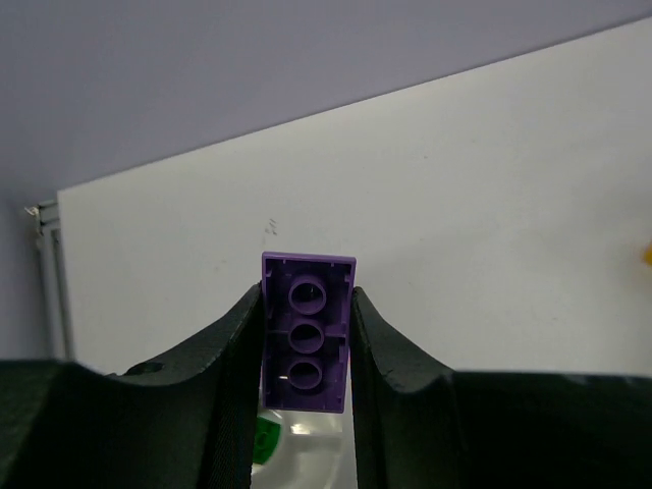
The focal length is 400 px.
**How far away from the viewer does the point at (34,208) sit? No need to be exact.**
535 millimetres

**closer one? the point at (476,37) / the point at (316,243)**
the point at (316,243)

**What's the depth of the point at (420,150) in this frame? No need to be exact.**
580 millimetres

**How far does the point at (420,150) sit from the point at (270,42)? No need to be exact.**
251 millimetres

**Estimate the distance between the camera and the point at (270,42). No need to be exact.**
491 millimetres

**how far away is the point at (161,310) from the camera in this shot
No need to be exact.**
448 millimetres

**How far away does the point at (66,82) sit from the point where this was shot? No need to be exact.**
432 millimetres

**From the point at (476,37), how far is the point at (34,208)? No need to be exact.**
697 millimetres

